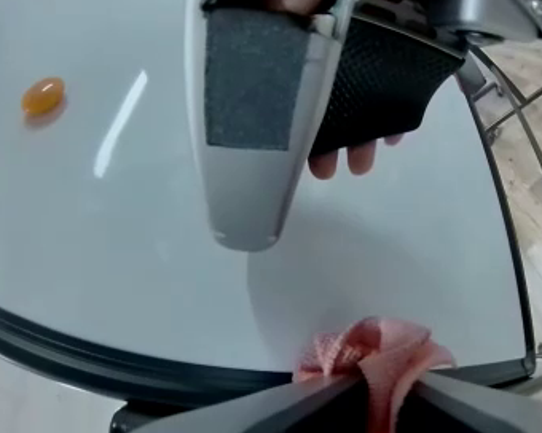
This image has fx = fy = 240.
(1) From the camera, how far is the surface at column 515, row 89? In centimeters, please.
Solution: Around 71.0 cm.
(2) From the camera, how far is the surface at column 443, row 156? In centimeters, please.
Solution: Around 21.3 cm.
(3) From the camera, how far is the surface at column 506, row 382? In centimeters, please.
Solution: Around 11.3 cm.
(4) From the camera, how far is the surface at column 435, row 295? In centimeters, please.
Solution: Around 13.8 cm.
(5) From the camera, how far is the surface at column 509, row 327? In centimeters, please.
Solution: Around 13.8 cm.
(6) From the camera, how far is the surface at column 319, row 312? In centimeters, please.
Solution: Around 11.9 cm.
